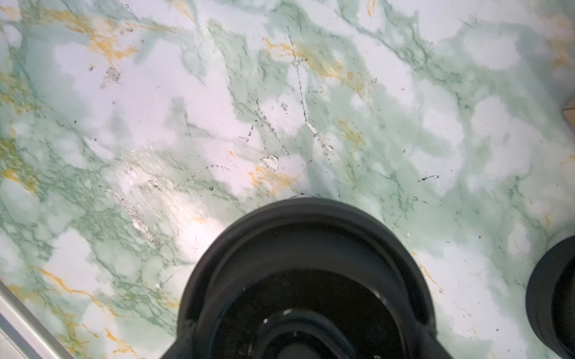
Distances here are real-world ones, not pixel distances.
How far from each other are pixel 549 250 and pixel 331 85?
0.193 metres

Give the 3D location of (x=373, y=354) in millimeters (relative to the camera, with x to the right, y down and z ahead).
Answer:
(25, 48, 84)

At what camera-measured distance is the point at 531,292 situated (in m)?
0.201

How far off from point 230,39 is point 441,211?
186 mm

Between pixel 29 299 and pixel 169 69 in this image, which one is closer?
pixel 169 69

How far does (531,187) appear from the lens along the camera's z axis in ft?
0.645

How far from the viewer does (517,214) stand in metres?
0.199

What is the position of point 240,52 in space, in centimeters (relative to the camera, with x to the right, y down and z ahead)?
(-3.1, -8.2, 19.7)

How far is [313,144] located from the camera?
20.1 centimetres

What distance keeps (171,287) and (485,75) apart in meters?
0.263

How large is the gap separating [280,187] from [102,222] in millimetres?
130

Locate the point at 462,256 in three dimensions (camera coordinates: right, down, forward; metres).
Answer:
(0.127, 0.052, 0.204)

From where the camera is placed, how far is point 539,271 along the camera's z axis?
0.198 metres

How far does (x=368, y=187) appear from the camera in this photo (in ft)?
0.663

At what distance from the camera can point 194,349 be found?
0.283 feet

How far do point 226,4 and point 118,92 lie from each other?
0.094 metres

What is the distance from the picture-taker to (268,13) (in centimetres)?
19.4

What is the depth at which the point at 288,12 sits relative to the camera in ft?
0.633

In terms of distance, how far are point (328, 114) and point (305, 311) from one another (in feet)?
0.462

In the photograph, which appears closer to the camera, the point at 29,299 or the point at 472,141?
the point at 472,141
